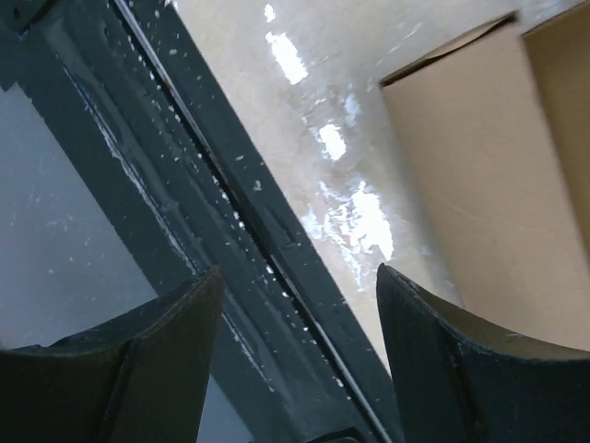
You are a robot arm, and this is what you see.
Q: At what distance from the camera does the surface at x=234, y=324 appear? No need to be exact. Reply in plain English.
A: The camera is 312 millimetres from the surface at x=234, y=324.
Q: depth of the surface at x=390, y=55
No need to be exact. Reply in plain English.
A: Estimated at 219 millimetres.
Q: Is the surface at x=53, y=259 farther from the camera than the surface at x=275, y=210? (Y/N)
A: Y.
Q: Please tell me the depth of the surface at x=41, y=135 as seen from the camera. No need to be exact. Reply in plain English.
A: The surface at x=41, y=135 sits about 302 millimetres away.
